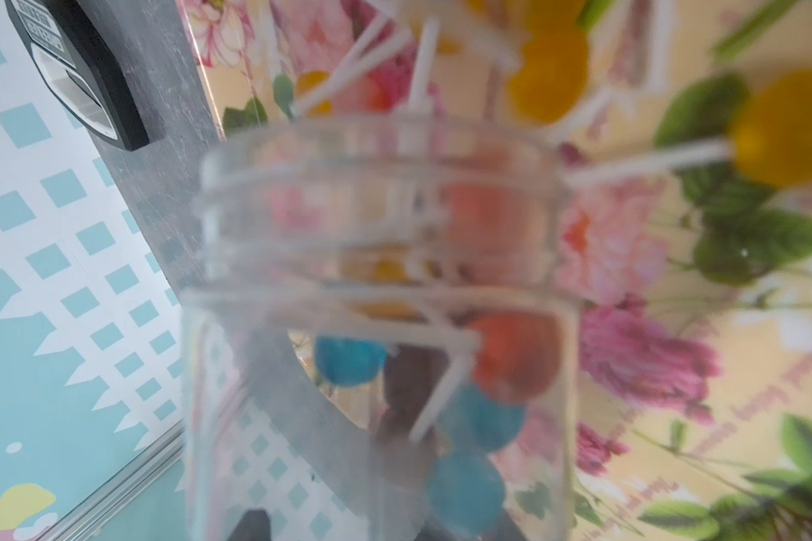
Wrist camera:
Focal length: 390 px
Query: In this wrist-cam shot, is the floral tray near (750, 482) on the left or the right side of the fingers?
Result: right
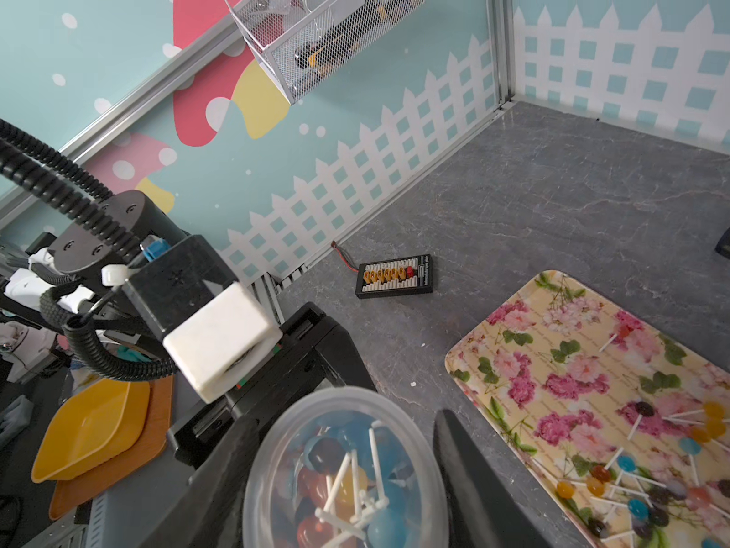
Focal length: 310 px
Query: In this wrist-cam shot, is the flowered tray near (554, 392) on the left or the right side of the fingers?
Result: right
